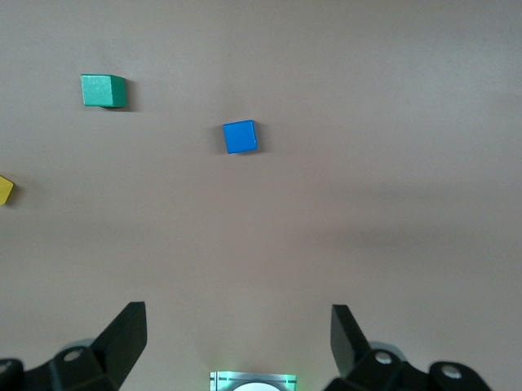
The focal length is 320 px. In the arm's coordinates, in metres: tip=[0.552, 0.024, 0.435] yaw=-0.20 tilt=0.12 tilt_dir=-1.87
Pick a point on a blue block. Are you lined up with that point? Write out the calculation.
Blue block: at (240, 133)
Going straight down, the gripper lands at: (257, 175)
Gap right in the image ≈ -0.027 m
Gap up in the image ≈ 0.077 m
Image right, in the arm's axes = (cos(yaw), sin(yaw)) = (cos(-0.20), sin(-0.20)) = (0.980, -0.199)
Image up, in the arm's axes = (-sin(yaw), cos(yaw)) = (0.199, 0.980)
Move = gap right × image right + gap up × image up = -0.027 × (0.980, -0.199) + 0.077 × (0.199, 0.980) = (-0.011, 0.081) m
Goal = tip + move = (0.552, 0.024) + (-0.011, 0.081) = (0.541, 0.105) m
Length of the move = √((-0.011)² + 0.081²) = 0.082 m
Lined up (within 0.02 m)? 0.082 ≥ 0.02, so no
